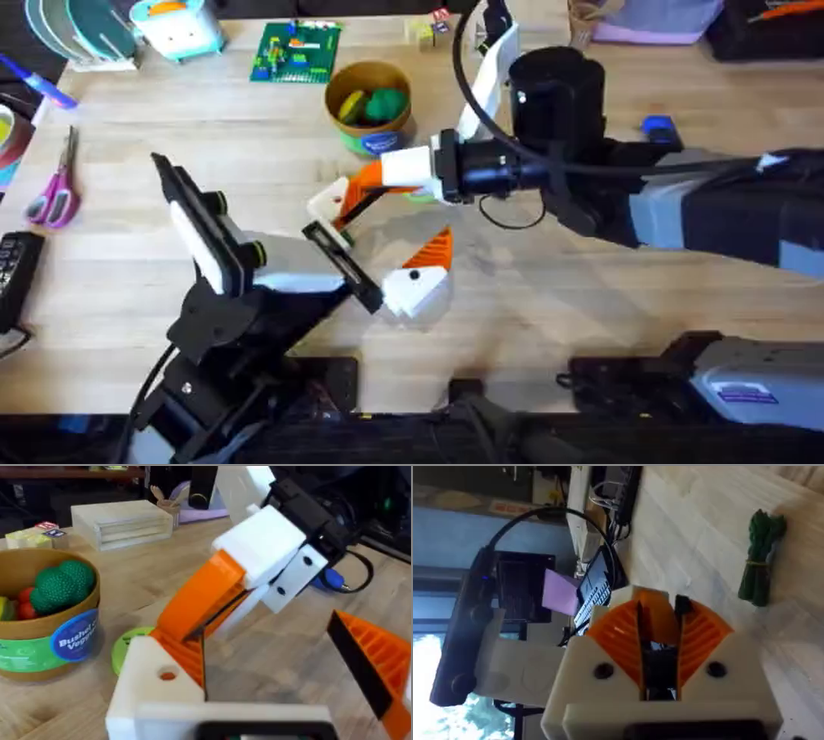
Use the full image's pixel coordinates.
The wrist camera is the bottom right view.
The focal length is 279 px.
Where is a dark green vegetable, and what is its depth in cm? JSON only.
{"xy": [759, 557], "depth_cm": 30.1}
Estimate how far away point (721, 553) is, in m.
0.394
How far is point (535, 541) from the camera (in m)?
3.190
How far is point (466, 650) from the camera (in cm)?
24.2
